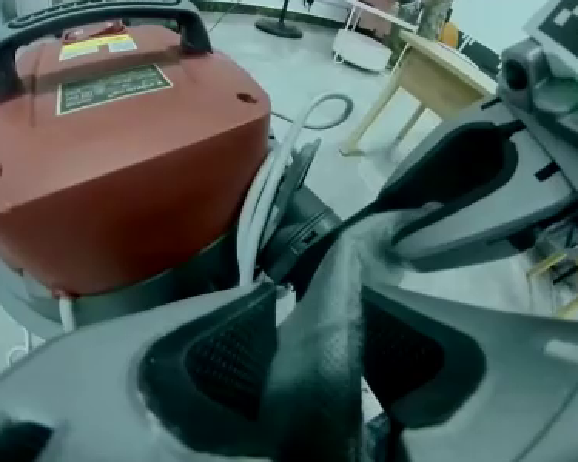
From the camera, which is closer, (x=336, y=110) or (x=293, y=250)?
(x=293, y=250)

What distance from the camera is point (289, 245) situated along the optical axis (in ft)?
0.44

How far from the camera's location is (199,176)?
95mm

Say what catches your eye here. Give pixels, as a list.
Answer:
- red vacuum cleaner (111, 151)
- dust bag (333, 398)

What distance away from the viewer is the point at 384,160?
872 mm

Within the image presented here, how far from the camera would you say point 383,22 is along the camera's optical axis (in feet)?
5.63

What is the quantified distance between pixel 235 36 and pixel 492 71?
3.24 m

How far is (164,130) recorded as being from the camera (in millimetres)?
85

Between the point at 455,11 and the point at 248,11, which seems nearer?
the point at 248,11

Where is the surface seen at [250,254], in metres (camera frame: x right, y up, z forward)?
(-0.021, -0.013, 0.128)

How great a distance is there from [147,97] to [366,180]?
78.3cm

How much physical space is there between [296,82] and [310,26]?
1582mm

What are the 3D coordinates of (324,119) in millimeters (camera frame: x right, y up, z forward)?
(152, 485, 921)

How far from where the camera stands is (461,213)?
3.78 inches

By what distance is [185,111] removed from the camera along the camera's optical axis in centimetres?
9.4

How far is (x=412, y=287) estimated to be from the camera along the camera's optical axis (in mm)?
614

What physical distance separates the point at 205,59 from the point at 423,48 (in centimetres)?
56.5

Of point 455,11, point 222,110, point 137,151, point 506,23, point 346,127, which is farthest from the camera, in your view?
point 455,11
